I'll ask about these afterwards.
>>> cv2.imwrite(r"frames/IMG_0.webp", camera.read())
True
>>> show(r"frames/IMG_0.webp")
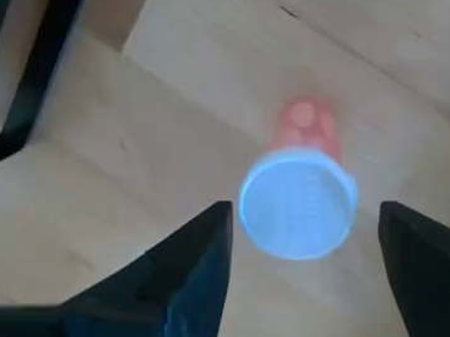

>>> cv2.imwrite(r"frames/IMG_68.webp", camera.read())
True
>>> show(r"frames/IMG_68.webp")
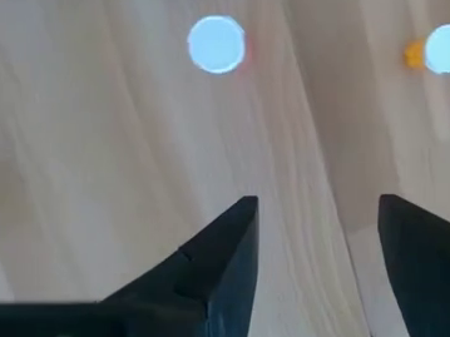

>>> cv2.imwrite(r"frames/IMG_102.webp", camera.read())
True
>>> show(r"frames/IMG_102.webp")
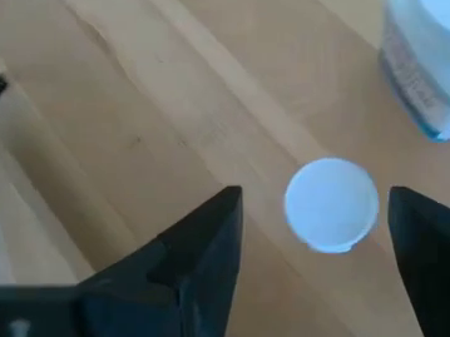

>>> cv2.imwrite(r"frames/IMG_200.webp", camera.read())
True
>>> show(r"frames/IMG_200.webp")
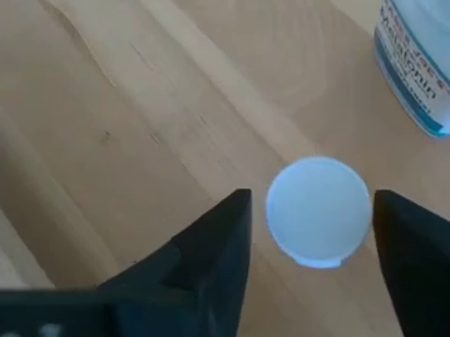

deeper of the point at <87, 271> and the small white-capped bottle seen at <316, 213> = The point at <87, 271>.
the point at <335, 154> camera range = 15.8 cm.
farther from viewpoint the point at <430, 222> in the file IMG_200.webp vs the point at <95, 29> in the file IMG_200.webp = The point at <95, 29> in the file IMG_200.webp.
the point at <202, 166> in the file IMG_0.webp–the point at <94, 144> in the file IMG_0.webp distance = 4.6 cm.
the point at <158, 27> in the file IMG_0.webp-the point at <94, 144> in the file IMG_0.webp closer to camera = The point at <158, 27> in the file IMG_0.webp.
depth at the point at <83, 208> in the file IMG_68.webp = 29.2 cm.
